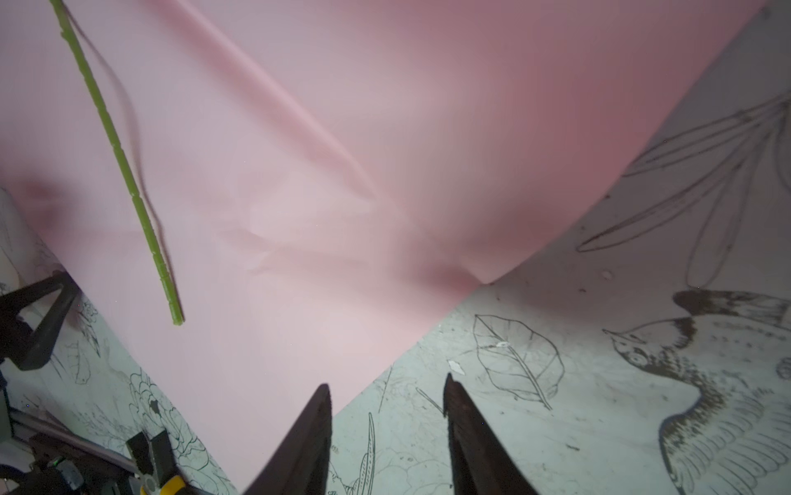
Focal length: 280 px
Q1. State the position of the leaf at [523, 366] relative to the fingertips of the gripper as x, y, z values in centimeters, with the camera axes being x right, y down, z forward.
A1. [6.3, 0.3, 3.2]

